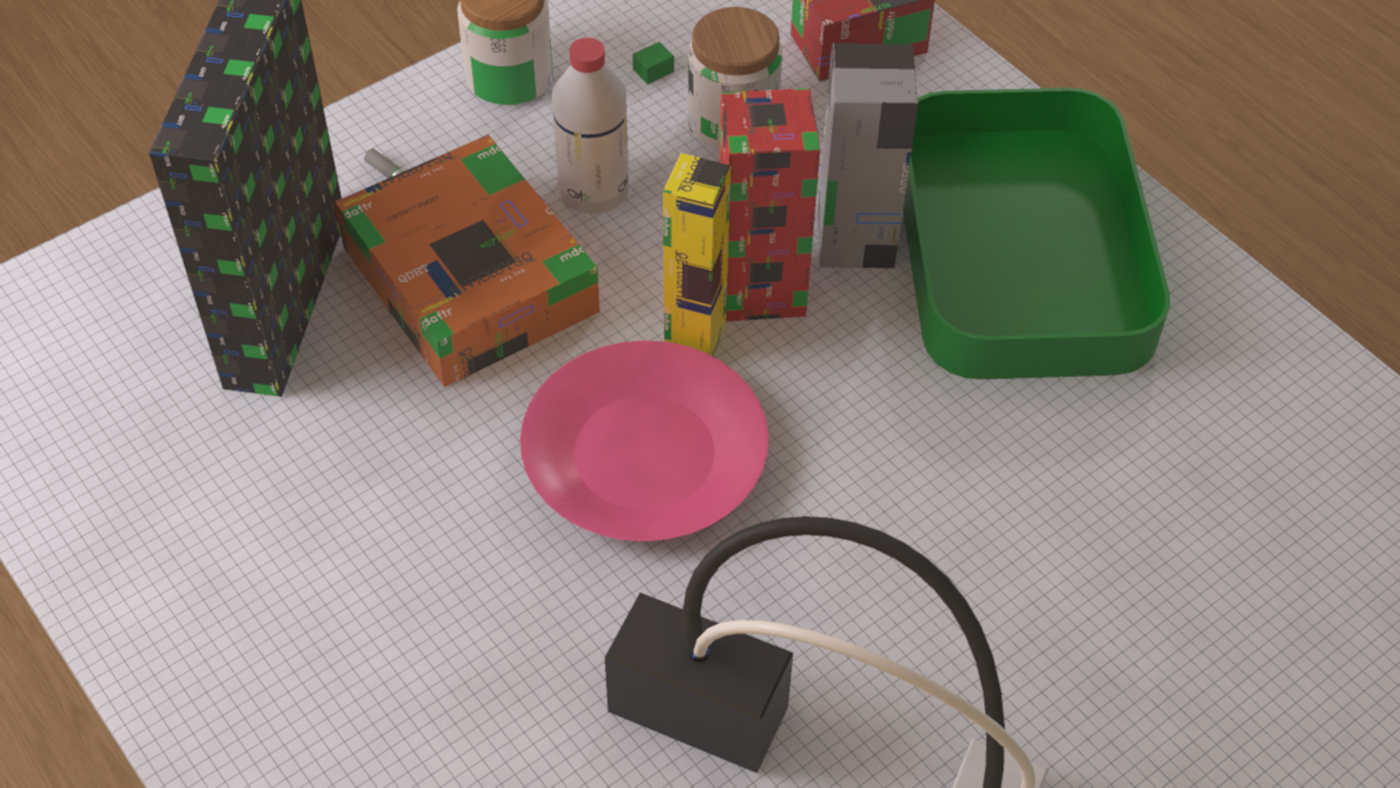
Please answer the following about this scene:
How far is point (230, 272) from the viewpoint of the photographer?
4.765ft

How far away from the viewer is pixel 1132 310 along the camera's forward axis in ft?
5.378

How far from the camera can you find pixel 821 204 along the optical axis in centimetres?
165.5

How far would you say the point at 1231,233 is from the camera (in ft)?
8.995

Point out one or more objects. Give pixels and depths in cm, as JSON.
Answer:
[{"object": "bottle", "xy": [591, 131], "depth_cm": 162.4}]

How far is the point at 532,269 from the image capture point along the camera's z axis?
1.584m

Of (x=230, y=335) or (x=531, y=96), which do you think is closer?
(x=230, y=335)

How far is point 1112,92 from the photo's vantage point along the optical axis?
9.577ft

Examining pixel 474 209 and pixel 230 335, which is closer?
pixel 230 335

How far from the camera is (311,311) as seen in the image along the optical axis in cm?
162.8

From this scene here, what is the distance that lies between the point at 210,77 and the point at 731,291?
1.516 ft

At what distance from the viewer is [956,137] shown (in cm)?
176.6

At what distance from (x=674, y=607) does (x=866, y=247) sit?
43.7cm

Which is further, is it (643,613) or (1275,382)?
(1275,382)

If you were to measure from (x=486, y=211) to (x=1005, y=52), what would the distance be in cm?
155.1

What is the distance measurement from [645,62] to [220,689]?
73.1 centimetres

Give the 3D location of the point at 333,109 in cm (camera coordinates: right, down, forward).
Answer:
(-34.8, -27.0, 178.5)

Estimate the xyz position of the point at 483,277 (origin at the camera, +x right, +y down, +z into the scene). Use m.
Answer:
(-0.182, -0.098, 1.578)
